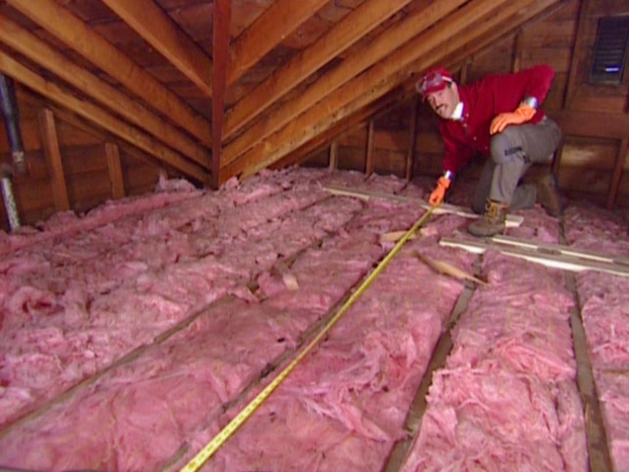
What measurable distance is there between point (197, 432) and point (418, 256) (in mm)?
1420

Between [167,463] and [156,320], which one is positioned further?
[156,320]

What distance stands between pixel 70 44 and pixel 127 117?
28.4 inches

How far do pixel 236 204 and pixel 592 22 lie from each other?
276 centimetres

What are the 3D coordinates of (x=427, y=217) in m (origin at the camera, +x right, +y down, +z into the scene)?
(0.75, -0.12, 2.85)

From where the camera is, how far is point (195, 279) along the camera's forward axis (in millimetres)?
1926

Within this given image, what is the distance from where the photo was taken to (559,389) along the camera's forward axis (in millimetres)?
1259

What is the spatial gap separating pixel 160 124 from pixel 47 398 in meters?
1.88

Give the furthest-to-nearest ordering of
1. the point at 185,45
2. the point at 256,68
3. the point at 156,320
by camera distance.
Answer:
the point at 256,68 > the point at 185,45 > the point at 156,320

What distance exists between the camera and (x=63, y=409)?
119 centimetres

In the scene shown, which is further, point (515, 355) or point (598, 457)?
point (515, 355)

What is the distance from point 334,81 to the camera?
2.54 metres

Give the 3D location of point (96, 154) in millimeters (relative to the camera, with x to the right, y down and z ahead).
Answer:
(-1496, -560, 2938)

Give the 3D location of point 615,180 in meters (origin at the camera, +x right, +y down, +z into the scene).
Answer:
(2.15, -0.40, 3.07)

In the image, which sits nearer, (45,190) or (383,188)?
(45,190)

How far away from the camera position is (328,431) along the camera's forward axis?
113cm

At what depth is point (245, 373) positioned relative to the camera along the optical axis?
134 cm

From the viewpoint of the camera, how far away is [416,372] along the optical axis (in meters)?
1.35

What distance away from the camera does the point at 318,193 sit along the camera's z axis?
339 cm

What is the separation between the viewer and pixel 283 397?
4.09ft

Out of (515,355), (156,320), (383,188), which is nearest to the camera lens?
(515,355)

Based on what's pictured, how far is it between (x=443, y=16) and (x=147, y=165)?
7.58 ft

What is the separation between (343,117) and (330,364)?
231 centimetres
